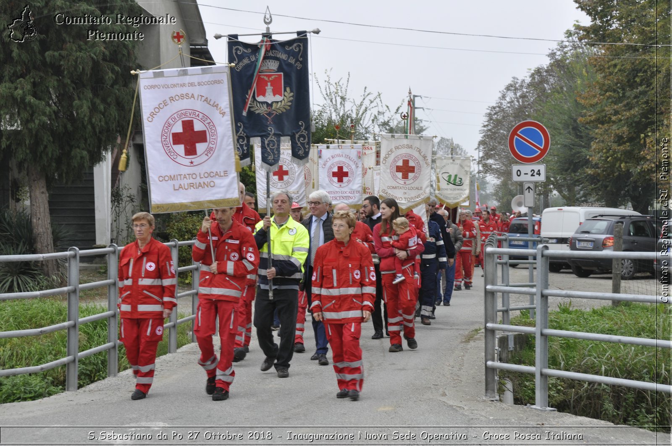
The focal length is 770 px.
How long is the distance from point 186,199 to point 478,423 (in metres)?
3.40

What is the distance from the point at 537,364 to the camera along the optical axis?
22.1ft

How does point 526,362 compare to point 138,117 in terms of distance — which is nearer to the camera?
point 526,362

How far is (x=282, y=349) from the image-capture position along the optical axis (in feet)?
27.8

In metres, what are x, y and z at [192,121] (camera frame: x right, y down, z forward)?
(-1.40, -0.99, 7.54)

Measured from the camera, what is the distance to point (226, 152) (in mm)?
7520

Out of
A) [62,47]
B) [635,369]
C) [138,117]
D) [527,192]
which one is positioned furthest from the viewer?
[138,117]

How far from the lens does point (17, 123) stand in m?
16.1

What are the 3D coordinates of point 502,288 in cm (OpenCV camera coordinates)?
(151, 59, 702)

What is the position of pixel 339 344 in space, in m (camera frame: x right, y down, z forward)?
(0.03, 1.16, 7.39)

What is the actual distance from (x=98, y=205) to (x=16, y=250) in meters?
4.95

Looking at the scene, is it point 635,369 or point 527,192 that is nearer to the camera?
point 635,369

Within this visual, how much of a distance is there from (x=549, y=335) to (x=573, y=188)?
47.4 meters

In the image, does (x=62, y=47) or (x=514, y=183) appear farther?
(x=514, y=183)

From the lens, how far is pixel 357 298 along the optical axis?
7445mm

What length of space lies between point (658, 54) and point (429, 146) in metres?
14.3

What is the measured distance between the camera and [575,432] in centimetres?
601

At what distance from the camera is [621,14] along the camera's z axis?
30125 mm

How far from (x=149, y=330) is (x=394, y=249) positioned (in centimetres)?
396

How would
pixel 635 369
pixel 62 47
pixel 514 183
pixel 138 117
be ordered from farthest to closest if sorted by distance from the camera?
pixel 514 183 > pixel 138 117 > pixel 62 47 > pixel 635 369

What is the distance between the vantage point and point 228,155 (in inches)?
296

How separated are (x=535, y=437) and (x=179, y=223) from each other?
15.0 meters

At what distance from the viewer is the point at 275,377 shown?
8.41m
